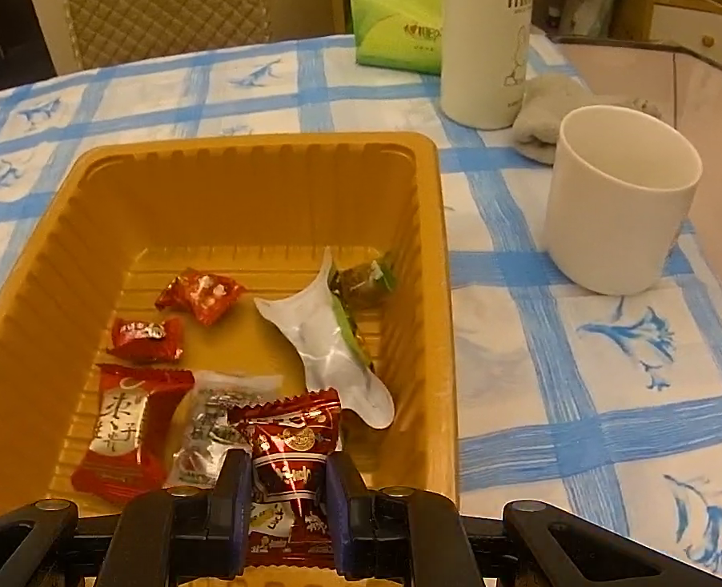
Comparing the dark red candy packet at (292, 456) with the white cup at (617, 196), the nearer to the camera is the dark red candy packet.
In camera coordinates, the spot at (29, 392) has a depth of 0.258 m.
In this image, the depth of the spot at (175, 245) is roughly 0.370 m.
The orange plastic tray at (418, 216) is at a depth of 0.287 m.
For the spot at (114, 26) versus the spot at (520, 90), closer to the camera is the spot at (520, 90).
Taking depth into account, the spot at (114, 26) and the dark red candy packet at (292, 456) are 1.231 m apart.
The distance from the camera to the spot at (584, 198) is 0.297 m.
